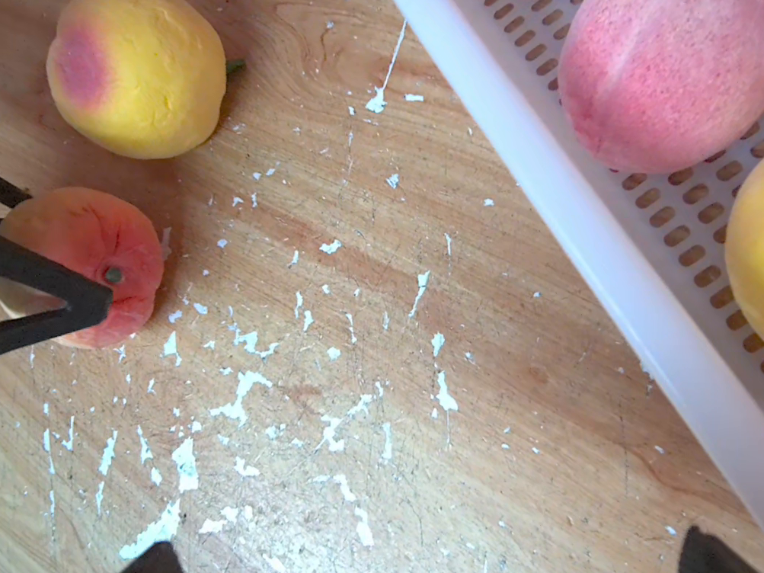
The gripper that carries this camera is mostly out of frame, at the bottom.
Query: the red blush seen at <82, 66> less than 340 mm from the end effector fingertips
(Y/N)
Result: Y
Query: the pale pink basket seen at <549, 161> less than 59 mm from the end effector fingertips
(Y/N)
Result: N
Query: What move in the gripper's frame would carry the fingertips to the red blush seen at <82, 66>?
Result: 160 mm to the left, then 63 mm up, then 180 mm forward
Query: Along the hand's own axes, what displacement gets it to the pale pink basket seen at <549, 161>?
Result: 28 mm to the right, then 54 mm up, then 64 mm forward
